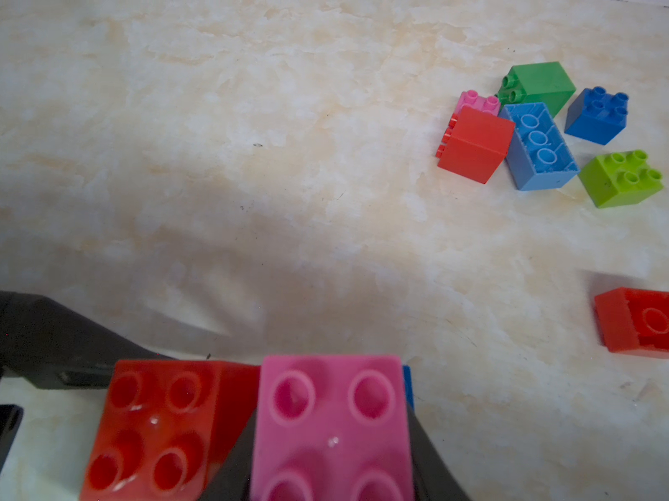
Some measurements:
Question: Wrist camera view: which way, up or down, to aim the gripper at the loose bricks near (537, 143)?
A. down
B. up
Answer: B. up

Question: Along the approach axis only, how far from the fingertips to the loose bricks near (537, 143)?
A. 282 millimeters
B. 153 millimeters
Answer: B. 153 millimeters

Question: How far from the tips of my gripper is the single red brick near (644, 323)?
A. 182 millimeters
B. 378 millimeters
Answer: A. 182 millimeters

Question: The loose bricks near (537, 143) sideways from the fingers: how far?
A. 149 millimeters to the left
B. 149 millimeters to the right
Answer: B. 149 millimeters to the right

